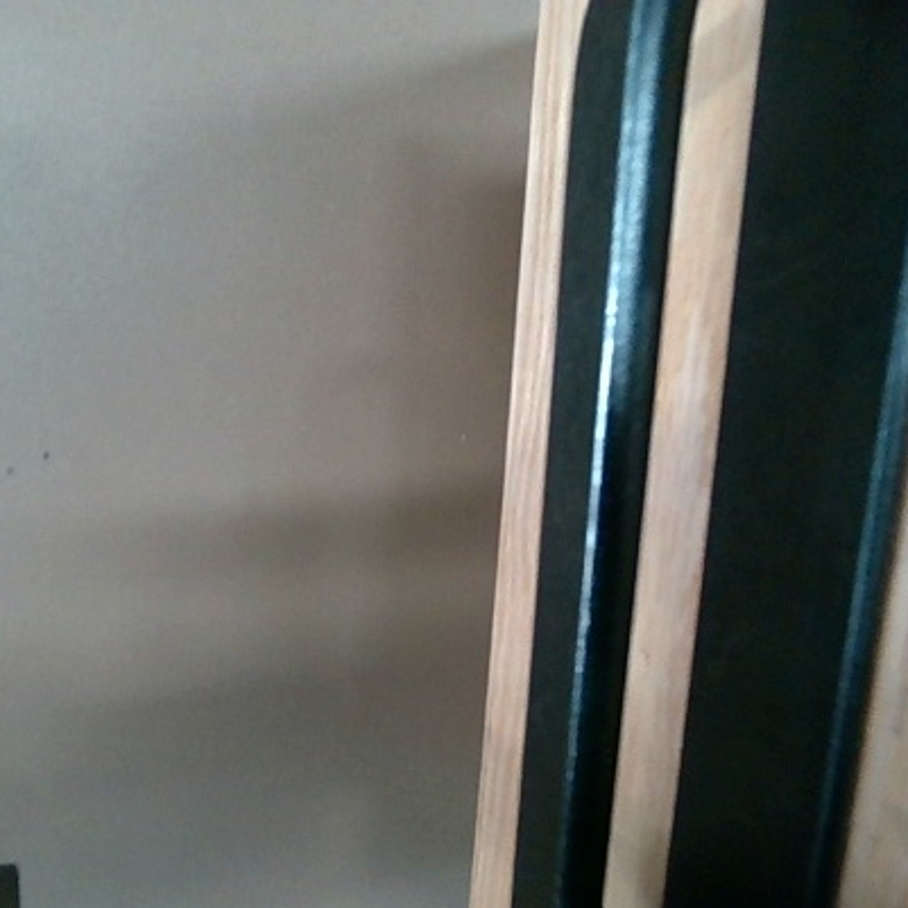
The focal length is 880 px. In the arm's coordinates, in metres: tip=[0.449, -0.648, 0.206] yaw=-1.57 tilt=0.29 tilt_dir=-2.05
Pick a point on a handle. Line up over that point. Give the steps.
Handle: at (592, 569)
Spot straight below the gripper: (175, 548)
Offset right in the image ≈ 0.030 m
Offset up in the image ≈ 0.066 m, after correcting for the viewing angle (in raw pixels, the point is below the landing spot)
Image right, in the arm's axes = (cos(yaw), sin(yaw)) = (cos(-1.57), sin(-1.57)) = (0.001, -1.000)
Image up, in the arm's axes = (-sin(yaw), cos(yaw)) = (1.000, 0.001)
Move = offset right × image right + offset up × image up = 0.030 × (0.001, -1.000) + 0.066 × (1.000, 0.001) = (0.066, -0.030) m
Target = tip + move = (0.449, -0.648) + (0.066, -0.030) = (0.515, -0.678) m
Length of the move = √(0.066² + (-0.030)²) = 0.072 m
Already lined up (within 0.02 m)? 0.072 ≥ 0.02, so no
